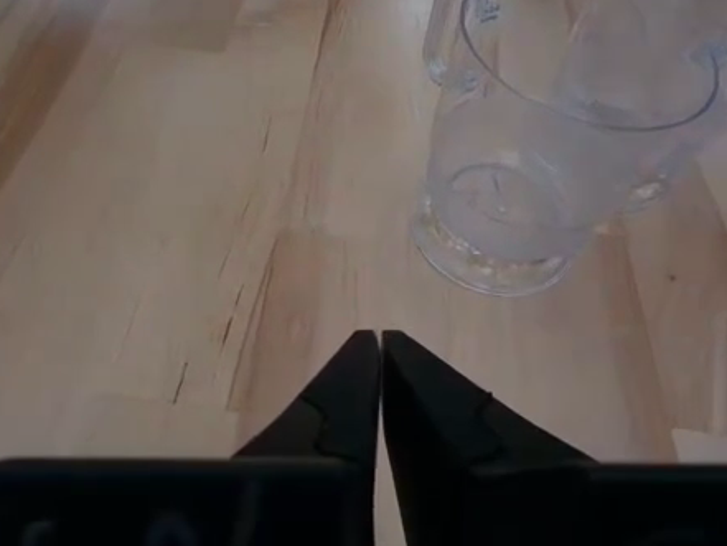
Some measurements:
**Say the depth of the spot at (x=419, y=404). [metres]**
roughly 0.074 meters

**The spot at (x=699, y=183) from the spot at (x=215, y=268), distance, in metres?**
roughly 0.218 meters

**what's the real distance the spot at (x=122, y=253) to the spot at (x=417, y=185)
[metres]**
roughly 0.121 meters

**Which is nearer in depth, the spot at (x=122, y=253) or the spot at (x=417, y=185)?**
the spot at (x=122, y=253)

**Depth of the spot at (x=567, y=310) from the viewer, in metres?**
roughly 0.201 meters

